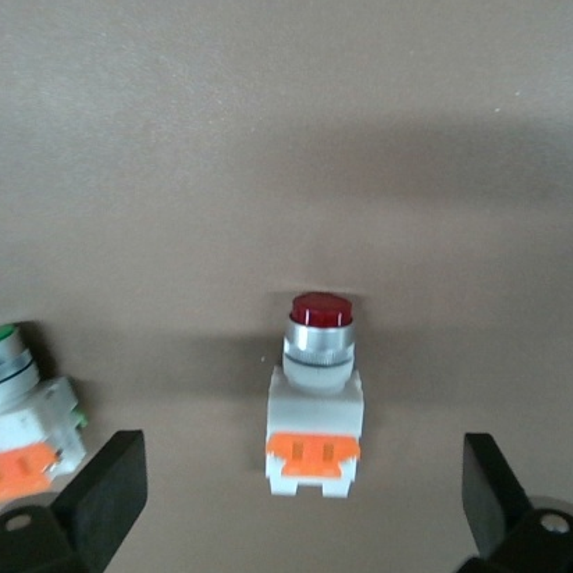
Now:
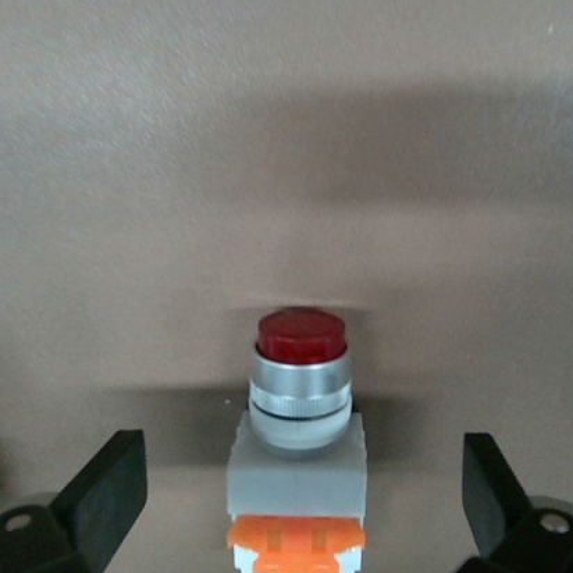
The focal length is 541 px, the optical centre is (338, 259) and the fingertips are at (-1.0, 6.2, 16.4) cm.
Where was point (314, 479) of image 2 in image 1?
[326, 408]
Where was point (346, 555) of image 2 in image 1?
[346, 464]
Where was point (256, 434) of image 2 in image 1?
[287, 375]
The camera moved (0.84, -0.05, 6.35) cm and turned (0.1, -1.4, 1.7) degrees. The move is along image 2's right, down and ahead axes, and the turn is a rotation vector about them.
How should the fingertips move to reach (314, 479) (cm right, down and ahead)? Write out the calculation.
Match in image 1: (326, 408)
Lens distortion: small
With the camera's turn undone = (326, 408) rotated by (-0.1, 1.4, -1.7) degrees = (344, 409)
Disparity in y = 409 - 479 = -70 px
Pixels from centre = 409 - 259 = 150 px
Depth = (focal length · move down - pixels from centre · move ahead) / disparity = (541 · (-0.05) - 150 · 6.35) / (-70) = (-27.05 - 952.5) / (-70) = -979.55 / (-70) = 14.0 cm
Right of the camera = (x - centre x) · depth / focal length = (314 - 338) · 14.0 / 541 = -0.6 cm
Down from the camera = (y - centre y) · depth / focal length = (479 - 259) · 14.0 / 541 = 5.7 cm
From the fingertips = (right, down, depth) - fingertips = (-0.6, 5.7, 14.0) - (-1.0, 6.2, 16.4) = (0.4, -0.5, -2.4) cm
Is that point where the fingertips would close? yes
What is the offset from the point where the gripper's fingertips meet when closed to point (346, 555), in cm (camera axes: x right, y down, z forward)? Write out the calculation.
Match in image 1: (346, 464)
Lens distortion: small
With the camera's turn undone = (346, 464) rotated by (-0.1, 1.4, -1.7) degrees = (365, 465)
Disparity in y = 465 - 555 = -90 px
Pixels from centre = 465 - 259 = 206 px
Depth = (focal length · move down - pixels from centre · move ahead) / disparity = (541 · (-0.05) - 206 · 6.35) / (-90) = (-27.05 - 1308.1) / (-90) = -1335.15 / (-90) = 14.8 cm
Right of the camera = (x - centre x) · depth / focal length = (346 - 338) · 14.8 / 541 = 0.2 cm
Down from the camera = (y - centre y) · depth / focal length = (555 - 259) · 14.8 / 541 = 8.1 cm
From the fingertips = (right, down, depth) - fingertips = (0.2, 8.1, 14.8) - (-1.0, 6.2, 16.4) = (1.2, 1.9, -1.6) cm
Is that point where the fingertips would close? no
